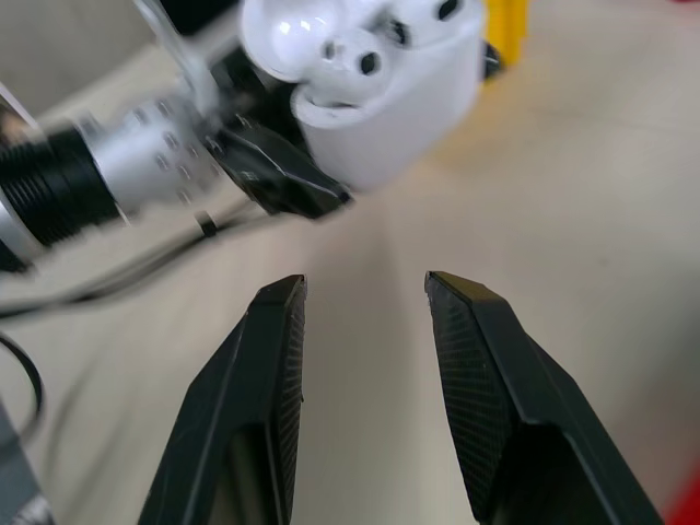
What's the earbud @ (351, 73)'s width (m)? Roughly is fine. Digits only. 0.02
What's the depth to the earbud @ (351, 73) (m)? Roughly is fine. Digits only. 0.09
